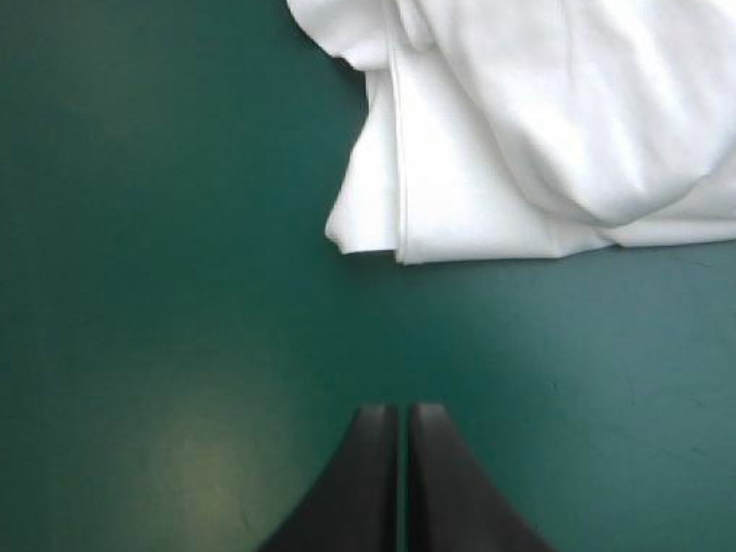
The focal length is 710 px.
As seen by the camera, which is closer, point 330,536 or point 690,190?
point 330,536

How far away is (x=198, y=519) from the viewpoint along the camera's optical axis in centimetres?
31.7

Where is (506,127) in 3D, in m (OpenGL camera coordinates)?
(0.056, 0.060, -0.284)

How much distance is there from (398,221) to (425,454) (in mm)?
215

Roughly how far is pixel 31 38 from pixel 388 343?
0.723 ft

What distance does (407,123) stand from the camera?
311mm

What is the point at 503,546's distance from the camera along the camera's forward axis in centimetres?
7.5

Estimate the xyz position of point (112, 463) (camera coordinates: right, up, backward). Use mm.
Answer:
(-113, -83, -324)

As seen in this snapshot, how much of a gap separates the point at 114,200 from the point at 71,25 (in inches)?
3.39

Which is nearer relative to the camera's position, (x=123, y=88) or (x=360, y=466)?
(x=360, y=466)

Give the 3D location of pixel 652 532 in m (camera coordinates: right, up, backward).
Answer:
(0.115, -0.103, -0.287)

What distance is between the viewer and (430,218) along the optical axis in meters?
0.306

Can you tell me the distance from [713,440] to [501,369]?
88mm

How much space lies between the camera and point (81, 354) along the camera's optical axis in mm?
330

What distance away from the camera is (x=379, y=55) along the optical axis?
12.33 inches

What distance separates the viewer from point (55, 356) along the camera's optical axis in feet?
1.088

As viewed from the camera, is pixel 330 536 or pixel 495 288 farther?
pixel 495 288

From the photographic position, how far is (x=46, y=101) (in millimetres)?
340

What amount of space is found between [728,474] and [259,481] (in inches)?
7.61

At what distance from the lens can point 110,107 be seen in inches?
13.20

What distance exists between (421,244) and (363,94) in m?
0.073
